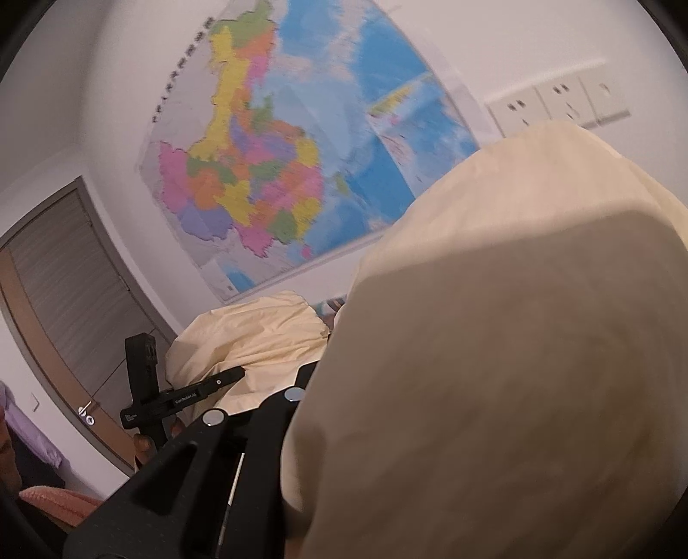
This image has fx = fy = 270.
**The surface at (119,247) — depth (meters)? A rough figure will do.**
About 1.10 meters.

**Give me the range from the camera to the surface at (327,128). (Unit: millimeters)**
Around 402 millimeters.

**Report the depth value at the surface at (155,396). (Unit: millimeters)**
The camera is 230 millimeters from the surface at (155,396).

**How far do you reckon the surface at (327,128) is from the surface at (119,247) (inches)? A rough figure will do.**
I get 56 inches.

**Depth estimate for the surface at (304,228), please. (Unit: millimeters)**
About 546 millimeters from the camera.

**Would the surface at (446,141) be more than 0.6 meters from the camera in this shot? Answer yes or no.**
no

